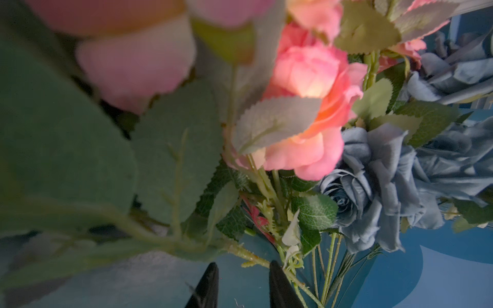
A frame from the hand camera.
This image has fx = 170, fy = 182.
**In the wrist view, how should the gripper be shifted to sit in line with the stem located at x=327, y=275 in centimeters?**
Translate 13.5 centimetres right and 17.9 centimetres down.

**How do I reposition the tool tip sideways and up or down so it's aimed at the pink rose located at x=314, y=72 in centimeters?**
It needs 2.1 centimetres right and 8.8 centimetres up.

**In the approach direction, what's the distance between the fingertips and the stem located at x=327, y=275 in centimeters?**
10.9 centimetres from the fingertips.

